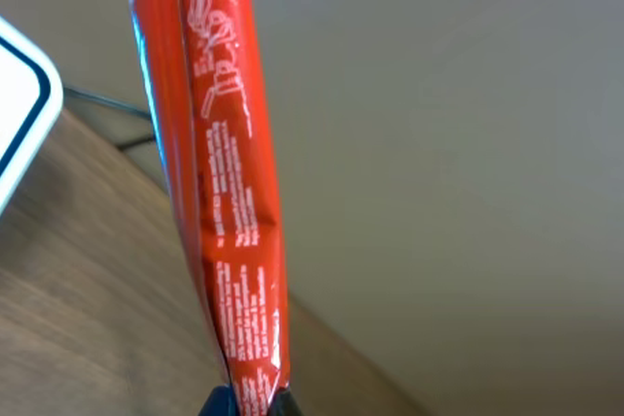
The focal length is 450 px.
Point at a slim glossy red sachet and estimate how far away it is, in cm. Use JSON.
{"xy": [195, 33], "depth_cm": 7.5}
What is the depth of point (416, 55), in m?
0.254
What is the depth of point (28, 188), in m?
0.303
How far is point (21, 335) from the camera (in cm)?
27.7
